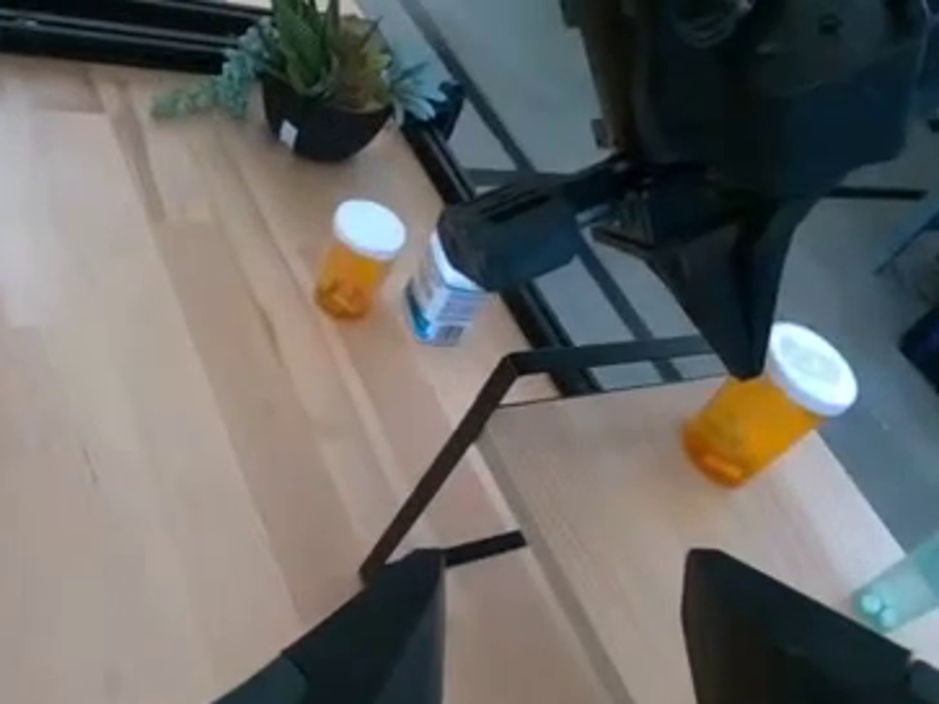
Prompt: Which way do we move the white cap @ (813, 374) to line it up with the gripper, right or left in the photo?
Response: Left

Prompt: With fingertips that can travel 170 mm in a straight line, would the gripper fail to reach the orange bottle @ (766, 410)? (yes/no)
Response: Yes

